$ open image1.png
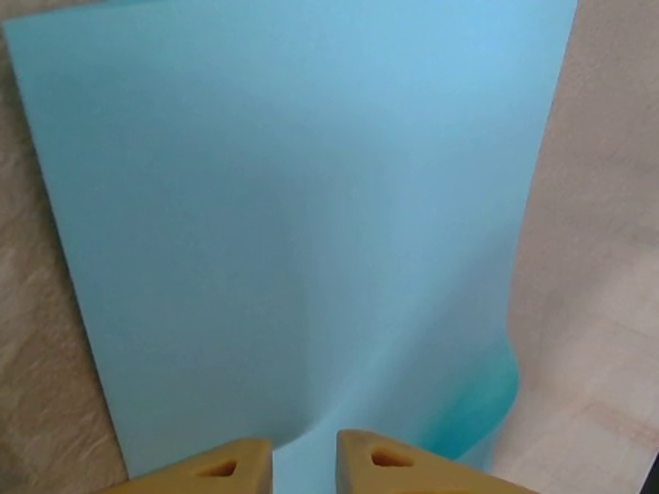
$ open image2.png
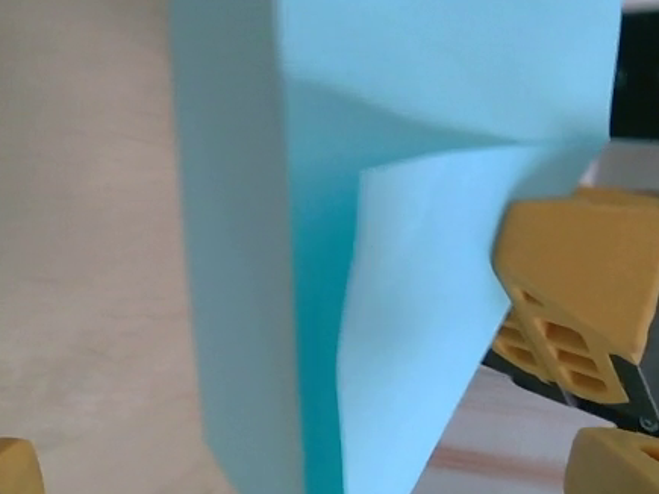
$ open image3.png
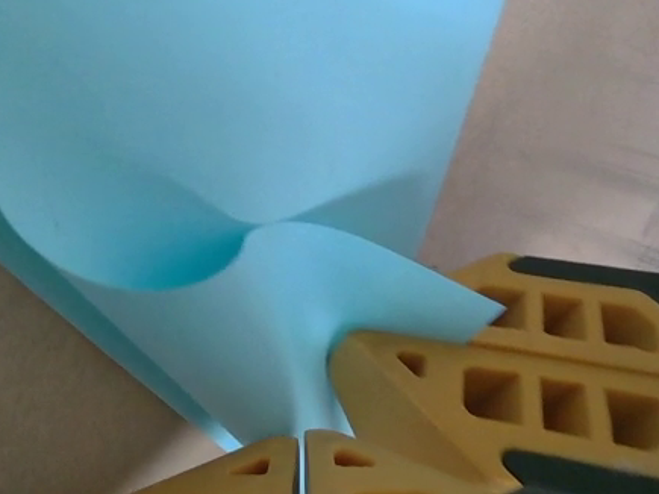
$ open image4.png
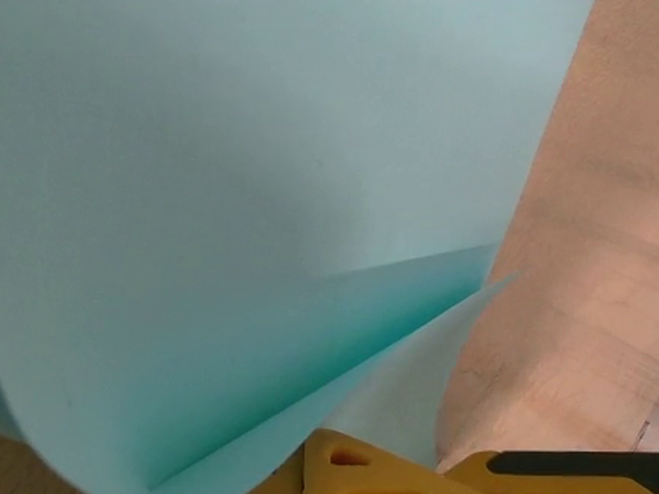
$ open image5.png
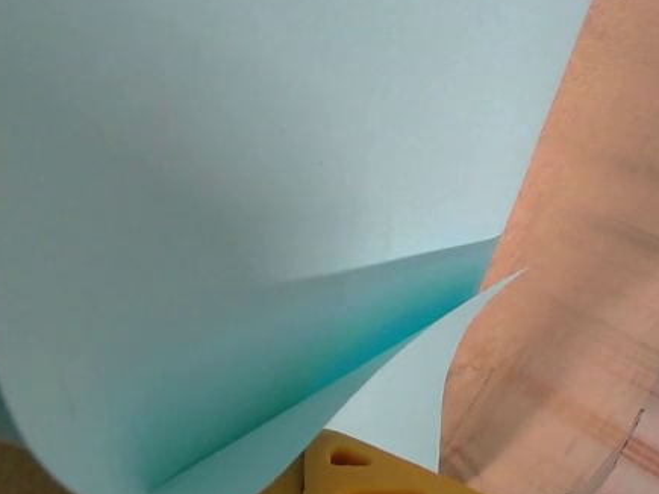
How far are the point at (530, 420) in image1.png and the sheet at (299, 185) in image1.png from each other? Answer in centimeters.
Approx. 14.9 cm.
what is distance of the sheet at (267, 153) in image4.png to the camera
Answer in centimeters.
Approx. 6.2 cm.
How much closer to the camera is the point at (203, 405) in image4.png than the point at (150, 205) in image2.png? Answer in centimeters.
21.4 cm.
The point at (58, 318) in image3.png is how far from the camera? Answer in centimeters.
Approx. 6.7 cm.
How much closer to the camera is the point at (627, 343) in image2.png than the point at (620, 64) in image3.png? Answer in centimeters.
8.6 cm.
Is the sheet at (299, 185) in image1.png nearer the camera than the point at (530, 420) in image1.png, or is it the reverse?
The sheet at (299, 185) in image1.png.
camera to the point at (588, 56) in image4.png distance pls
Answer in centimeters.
Approx. 11.6 cm.
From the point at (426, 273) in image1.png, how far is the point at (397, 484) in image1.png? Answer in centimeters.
Approx. 4.7 cm.
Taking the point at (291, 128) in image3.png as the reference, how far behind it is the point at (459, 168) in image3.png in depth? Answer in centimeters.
Approx. 5.1 cm.
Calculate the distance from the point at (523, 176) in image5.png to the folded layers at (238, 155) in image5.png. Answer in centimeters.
Approx. 7.5 cm.
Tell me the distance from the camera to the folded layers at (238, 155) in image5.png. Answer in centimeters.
Approx. 6.0 cm.
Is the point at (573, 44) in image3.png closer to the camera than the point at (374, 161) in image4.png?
No.
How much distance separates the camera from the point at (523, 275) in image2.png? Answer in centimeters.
Approx. 12.9 cm.
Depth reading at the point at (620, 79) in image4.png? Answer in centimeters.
Approx. 13.4 cm.
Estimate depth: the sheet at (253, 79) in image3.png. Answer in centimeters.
Approx. 7.8 cm.
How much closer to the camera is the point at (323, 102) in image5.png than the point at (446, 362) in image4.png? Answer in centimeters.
6.2 cm.
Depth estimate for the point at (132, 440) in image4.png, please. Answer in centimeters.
Approx. 6.4 cm.
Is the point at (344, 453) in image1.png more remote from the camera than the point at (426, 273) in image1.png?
No.
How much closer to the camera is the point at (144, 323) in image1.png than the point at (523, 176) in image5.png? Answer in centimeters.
5.1 cm.
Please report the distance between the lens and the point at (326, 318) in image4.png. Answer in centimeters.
Approx. 8.4 cm.
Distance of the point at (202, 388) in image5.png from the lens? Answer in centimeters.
Approx. 7.1 cm.
